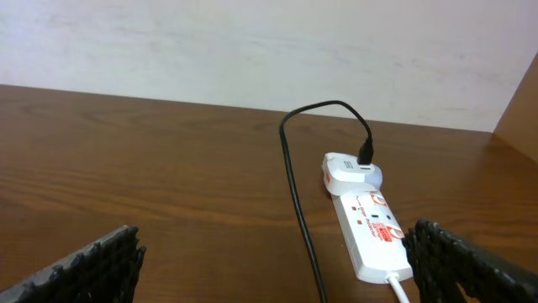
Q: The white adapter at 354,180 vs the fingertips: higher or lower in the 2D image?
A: The white adapter at 354,180 is higher in the 2D image.
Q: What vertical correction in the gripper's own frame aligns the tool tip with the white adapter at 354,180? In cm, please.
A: Move 10.7cm down.
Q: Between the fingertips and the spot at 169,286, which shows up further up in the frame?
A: In the frame, the fingertips appear further up.
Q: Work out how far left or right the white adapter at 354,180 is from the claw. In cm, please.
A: Best guess: 10.9cm right.
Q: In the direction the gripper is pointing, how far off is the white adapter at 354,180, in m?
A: 0.226m or so.
